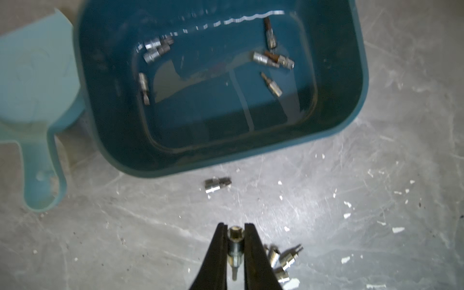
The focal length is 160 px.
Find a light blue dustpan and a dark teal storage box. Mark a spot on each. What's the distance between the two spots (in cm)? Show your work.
Light blue dustpan: pixel (41, 100), depth ≈ 19.9 cm
Dark teal storage box: pixel (215, 118), depth ≈ 20.5 cm
Difference in the image plane ≈ 21.5 cm
Depth difference = 20.5 − 19.9 = 0.6 cm
Straight-line distance = √(difference in the image plane² + depth difference²) = √(21.5² + 0.6²) = 21.5 cm
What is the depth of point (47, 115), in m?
0.200
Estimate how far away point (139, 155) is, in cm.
16.8
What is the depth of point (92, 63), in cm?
14.7
